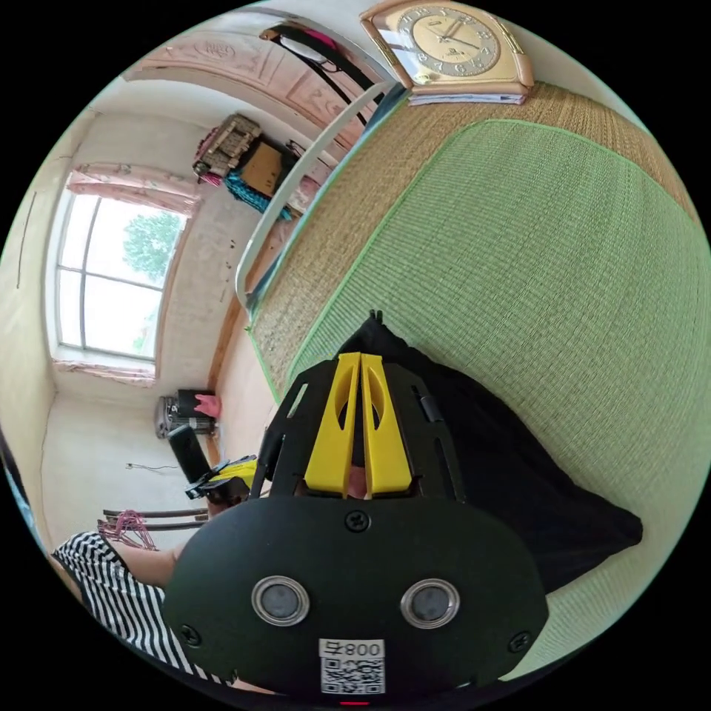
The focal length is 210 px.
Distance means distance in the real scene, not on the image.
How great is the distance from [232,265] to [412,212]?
2607 mm

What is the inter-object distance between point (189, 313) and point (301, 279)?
8.886 ft

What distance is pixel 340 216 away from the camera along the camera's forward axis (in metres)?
0.305

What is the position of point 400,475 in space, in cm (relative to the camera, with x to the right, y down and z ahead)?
(1.4, 3.7, 6.2)

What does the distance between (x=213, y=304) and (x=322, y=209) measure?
260.2 centimetres

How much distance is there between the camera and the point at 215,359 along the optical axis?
2.657 meters

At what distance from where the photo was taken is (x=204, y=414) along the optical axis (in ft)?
8.818

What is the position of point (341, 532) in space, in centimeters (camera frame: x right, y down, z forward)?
(-0.4, 4.2, 4.2)

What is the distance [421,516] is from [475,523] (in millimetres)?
16

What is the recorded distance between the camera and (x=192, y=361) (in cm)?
248.2

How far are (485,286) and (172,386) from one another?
3.794 meters

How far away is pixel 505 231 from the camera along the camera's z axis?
141 mm

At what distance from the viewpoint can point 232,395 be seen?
224.5 cm

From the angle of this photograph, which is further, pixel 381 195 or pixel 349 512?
pixel 381 195

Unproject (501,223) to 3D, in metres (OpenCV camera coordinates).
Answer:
(0.138, -0.133, 0.143)

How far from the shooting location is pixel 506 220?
0.460 feet

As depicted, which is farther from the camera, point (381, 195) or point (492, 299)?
point (381, 195)

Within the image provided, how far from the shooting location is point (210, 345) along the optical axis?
2516 millimetres

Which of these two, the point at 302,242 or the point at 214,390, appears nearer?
the point at 302,242

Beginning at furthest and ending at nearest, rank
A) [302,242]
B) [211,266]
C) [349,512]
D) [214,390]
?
[214,390] > [211,266] > [302,242] > [349,512]

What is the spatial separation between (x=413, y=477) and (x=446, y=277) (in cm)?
17.6

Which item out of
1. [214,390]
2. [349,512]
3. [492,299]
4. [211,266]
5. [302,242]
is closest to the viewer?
[349,512]

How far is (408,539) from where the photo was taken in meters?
0.040
